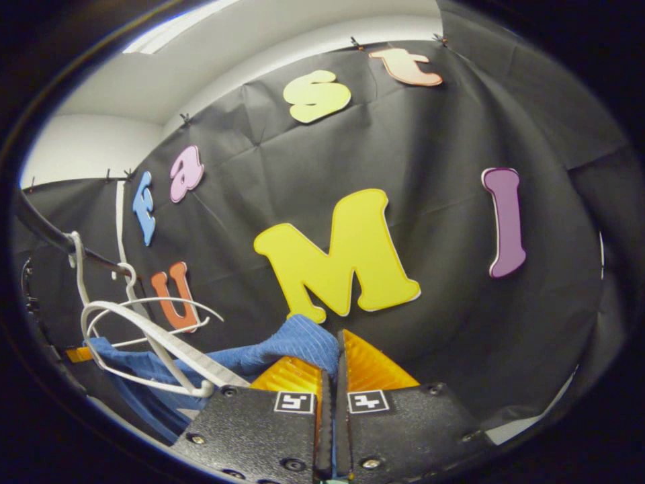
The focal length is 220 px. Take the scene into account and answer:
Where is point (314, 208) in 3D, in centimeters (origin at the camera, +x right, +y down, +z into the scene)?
(-1.8, -8.8, 50.0)

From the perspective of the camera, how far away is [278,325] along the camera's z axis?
20.48 inches

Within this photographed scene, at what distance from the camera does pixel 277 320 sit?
1.711 ft

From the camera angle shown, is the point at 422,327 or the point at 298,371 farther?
the point at 422,327

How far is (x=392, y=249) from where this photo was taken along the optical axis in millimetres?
439

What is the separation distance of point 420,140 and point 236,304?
2.269 feet

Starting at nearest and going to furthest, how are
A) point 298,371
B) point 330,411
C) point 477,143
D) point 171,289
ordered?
point 330,411
point 298,371
point 477,143
point 171,289

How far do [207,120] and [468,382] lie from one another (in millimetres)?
1375

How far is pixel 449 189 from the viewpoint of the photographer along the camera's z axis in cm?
40.2

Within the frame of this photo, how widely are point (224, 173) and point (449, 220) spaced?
2.102 ft

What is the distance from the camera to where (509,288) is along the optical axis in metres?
0.356

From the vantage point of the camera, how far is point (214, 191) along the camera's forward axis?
603 millimetres

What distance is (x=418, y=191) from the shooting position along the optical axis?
1.399 feet

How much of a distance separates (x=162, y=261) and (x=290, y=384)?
848mm

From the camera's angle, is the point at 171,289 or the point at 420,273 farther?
the point at 171,289

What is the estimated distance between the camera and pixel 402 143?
0.439 meters

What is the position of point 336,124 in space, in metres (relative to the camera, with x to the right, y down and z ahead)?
(0.035, -0.356, 0.497)
